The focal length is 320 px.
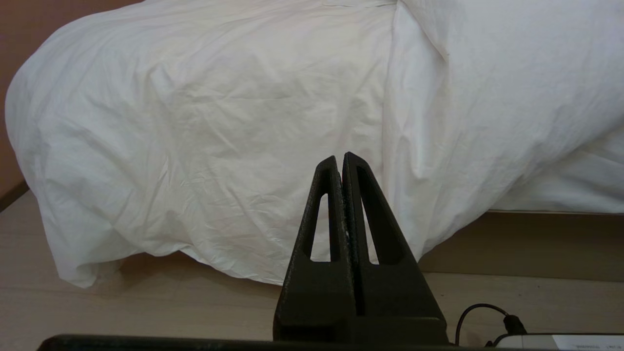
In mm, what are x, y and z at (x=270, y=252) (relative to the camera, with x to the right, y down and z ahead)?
(-80, 136, 588)

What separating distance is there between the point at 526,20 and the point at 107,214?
0.731 meters

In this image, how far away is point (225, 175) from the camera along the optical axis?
21.59 inches

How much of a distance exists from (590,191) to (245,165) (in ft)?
1.844

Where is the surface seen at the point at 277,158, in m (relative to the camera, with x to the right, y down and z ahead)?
(-0.060, -0.034, 0.520)

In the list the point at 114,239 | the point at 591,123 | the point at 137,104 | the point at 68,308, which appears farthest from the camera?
the point at 68,308

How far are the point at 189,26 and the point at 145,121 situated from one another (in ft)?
0.735

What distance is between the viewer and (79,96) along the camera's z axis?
537mm

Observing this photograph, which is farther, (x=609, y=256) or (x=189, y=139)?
(x=609, y=256)

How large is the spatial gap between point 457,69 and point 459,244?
454 mm

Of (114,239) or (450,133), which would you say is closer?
(450,133)

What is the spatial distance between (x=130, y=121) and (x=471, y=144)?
0.526 meters

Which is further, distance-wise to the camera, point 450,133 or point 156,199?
point 156,199

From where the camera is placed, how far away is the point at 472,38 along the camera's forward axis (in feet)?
1.361

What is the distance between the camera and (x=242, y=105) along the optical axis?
0.512 meters

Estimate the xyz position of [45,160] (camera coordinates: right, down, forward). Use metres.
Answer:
(-0.481, -0.033, 0.561)

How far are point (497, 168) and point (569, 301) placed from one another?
550 millimetres

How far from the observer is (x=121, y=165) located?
543 millimetres

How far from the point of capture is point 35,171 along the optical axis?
1.963 feet

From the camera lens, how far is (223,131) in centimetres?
52.7

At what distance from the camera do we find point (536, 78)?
395 mm

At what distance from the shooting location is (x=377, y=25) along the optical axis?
0.518 meters

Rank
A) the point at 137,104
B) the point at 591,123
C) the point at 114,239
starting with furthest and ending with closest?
the point at 114,239
the point at 137,104
the point at 591,123
